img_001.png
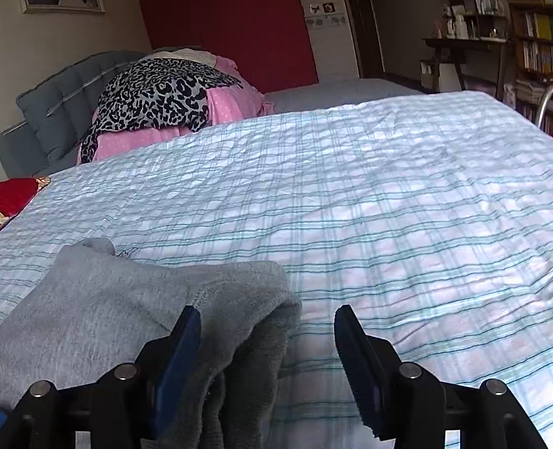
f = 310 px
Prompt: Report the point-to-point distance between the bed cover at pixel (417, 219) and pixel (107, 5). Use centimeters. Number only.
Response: 332.0

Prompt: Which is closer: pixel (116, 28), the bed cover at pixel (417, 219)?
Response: bed cover at pixel (417, 219)

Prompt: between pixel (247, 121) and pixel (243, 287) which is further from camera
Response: pixel (247, 121)

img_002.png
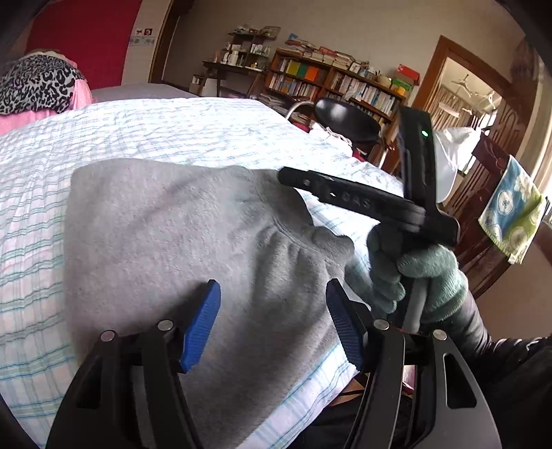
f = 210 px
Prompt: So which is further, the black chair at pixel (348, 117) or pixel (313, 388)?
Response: black chair at pixel (348, 117)

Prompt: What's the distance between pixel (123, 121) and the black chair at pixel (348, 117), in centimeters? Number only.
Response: 119.1

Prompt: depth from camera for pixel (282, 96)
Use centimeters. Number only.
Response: 230.7

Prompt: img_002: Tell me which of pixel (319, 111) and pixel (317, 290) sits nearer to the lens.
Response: pixel (317, 290)

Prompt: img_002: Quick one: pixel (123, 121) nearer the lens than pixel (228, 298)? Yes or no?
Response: No

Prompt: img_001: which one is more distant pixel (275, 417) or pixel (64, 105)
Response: pixel (64, 105)

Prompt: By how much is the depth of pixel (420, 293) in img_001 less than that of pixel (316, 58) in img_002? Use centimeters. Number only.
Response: 154.6

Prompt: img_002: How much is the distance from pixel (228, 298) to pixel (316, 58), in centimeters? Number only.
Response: 256.0

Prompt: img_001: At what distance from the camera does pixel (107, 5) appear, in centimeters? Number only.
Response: 207.4

